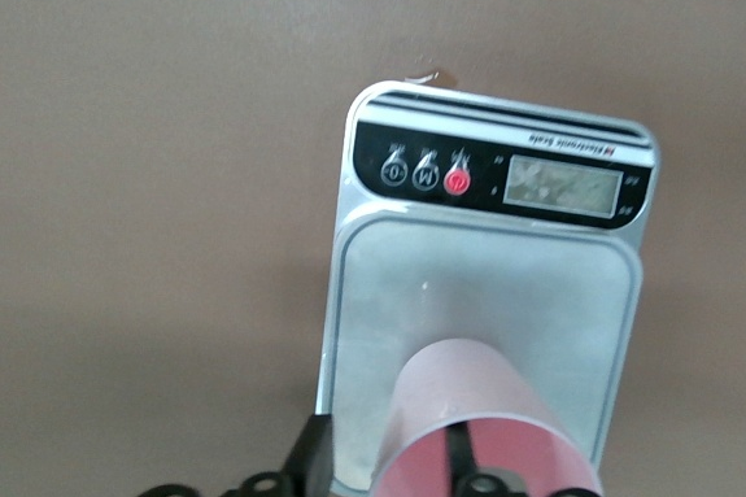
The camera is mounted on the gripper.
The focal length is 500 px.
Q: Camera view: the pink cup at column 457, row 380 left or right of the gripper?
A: Right
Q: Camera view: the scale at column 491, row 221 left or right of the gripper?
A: Right
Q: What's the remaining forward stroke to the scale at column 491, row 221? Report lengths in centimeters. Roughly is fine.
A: 7 cm
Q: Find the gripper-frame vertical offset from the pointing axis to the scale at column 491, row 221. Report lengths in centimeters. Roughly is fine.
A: 7 cm up
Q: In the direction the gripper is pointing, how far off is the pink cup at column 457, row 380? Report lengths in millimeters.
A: 15 mm
